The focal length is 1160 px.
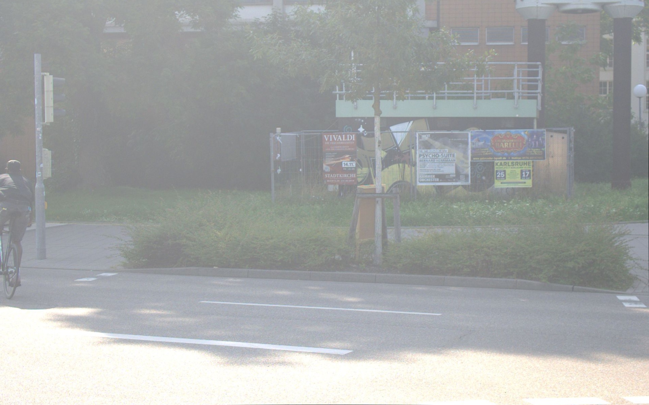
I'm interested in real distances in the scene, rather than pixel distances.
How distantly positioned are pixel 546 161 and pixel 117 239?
10.5 metres

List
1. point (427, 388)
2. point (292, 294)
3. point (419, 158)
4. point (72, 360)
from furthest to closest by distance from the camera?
1. point (419, 158)
2. point (292, 294)
3. point (72, 360)
4. point (427, 388)

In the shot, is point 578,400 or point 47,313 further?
point 47,313

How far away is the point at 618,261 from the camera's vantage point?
1556 centimetres

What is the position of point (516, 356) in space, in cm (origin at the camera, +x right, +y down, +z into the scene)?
(168, 136, 999)

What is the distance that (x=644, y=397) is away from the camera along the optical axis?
8138mm

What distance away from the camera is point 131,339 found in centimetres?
1077

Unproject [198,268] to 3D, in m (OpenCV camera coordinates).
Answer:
(-1.88, 1.06, 17.63)

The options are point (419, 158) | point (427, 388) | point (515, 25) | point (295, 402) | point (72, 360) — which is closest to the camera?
point (295, 402)

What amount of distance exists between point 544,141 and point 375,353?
55.7 feet

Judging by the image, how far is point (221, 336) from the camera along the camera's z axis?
36.1ft

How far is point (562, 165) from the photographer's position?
27.2m

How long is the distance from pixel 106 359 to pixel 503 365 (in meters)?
3.29

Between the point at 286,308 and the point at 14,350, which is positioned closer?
the point at 14,350

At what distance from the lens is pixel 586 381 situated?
8.77 meters

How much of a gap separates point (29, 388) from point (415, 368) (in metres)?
3.05

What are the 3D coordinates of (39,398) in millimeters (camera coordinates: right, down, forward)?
(-1929, 1357, 7887)

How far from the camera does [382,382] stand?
860 centimetres

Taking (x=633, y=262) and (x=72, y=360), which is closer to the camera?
(x=72, y=360)

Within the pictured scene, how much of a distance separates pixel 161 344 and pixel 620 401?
426cm

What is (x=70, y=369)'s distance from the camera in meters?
9.06

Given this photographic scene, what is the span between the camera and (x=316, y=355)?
984cm

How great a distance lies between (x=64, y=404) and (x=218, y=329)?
391 centimetres
